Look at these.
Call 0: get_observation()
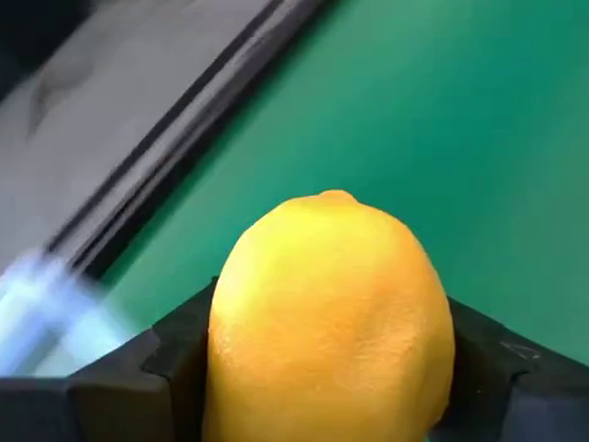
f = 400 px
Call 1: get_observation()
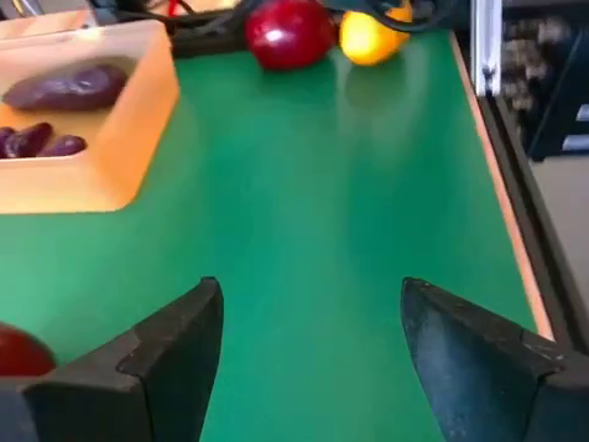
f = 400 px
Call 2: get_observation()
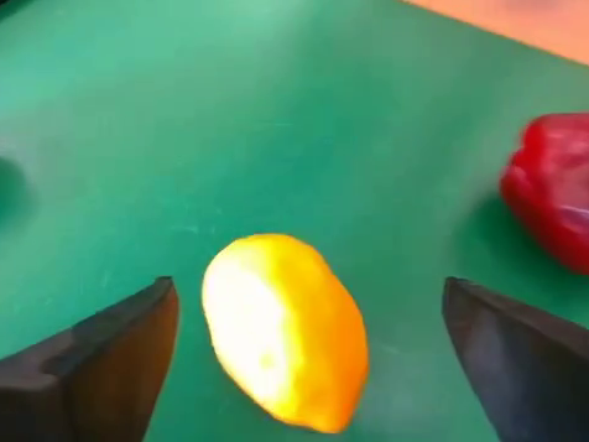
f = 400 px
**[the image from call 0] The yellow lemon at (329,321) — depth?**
0.070m.

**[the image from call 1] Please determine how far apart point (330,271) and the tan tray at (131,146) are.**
0.189m.

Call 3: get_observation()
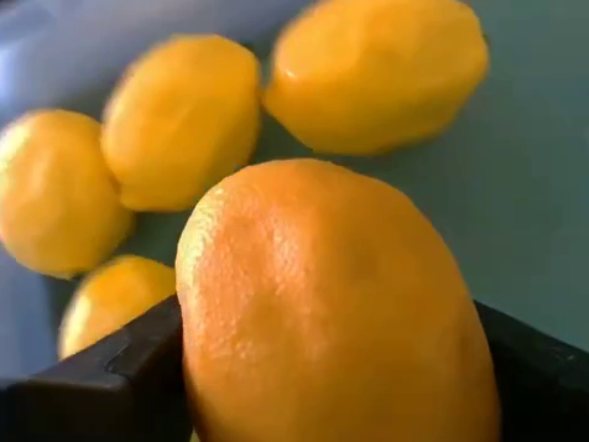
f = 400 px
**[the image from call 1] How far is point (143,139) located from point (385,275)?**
0.227m.

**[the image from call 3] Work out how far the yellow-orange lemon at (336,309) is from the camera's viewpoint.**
0.063m.

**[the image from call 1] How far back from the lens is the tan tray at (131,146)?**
0.315m.

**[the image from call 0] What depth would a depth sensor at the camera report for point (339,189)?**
0.274m.

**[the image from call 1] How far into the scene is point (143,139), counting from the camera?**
0.334m.

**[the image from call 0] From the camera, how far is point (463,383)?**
0.071m.

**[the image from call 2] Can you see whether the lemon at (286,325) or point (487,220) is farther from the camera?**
Point (487,220).

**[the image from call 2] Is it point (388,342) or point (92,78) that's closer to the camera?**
Point (388,342).

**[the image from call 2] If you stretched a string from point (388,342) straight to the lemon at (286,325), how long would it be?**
0.082m.

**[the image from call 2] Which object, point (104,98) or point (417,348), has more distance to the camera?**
Point (104,98).

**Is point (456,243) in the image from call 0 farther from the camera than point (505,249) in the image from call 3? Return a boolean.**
True

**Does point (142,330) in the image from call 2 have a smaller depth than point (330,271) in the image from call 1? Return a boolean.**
True

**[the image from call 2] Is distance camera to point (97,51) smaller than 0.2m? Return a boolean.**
False

